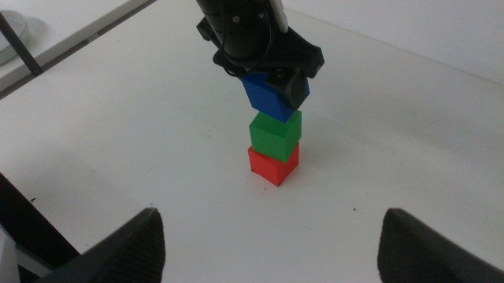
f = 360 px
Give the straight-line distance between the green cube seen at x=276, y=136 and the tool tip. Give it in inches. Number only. 12.1
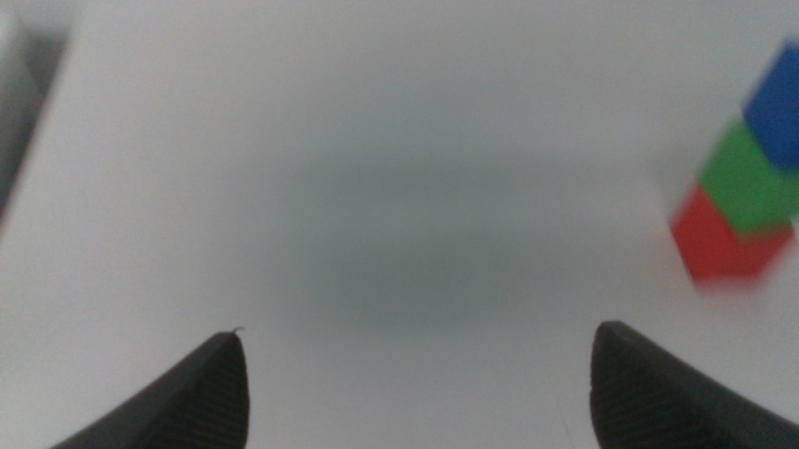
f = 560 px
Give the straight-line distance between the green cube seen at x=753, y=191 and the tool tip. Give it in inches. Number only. 12.3
